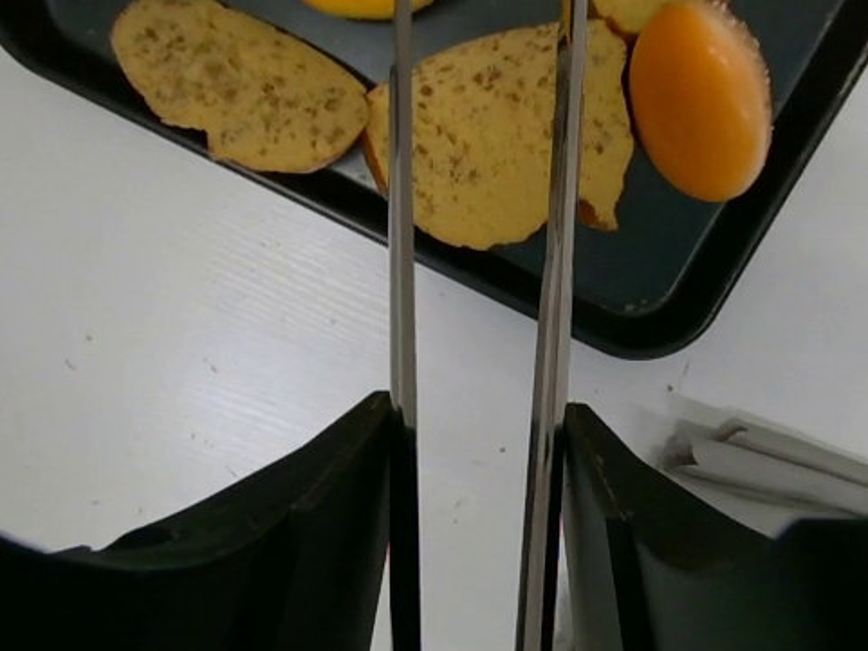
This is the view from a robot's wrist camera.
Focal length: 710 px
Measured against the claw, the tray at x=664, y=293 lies right.
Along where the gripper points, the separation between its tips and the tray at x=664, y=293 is 15.0 centimetres.
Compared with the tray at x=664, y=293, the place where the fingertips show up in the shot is lower.
